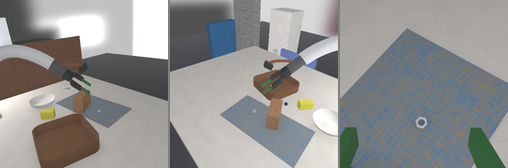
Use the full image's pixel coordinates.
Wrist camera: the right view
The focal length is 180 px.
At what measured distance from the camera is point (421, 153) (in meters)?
0.251

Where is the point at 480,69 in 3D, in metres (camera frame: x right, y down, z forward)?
(0.094, -0.023, 0.295)

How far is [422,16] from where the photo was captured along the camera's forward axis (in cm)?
36.2

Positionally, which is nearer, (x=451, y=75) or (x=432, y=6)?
(x=451, y=75)

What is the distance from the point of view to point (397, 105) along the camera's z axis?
0.932 feet

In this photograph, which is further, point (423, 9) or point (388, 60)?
point (423, 9)

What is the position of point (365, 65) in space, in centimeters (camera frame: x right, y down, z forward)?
(-11.1, -3.6, 32.7)

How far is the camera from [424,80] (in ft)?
0.979

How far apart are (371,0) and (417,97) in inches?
10.48

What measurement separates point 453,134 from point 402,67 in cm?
14.4

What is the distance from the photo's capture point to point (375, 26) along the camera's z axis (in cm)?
36.4

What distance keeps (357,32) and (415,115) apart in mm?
223

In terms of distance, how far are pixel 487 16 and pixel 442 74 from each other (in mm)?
149

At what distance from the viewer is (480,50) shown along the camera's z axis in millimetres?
313

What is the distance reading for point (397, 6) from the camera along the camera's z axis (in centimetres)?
38.2

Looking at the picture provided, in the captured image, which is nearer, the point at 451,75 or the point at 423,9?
the point at 451,75

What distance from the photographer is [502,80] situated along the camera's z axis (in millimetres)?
286
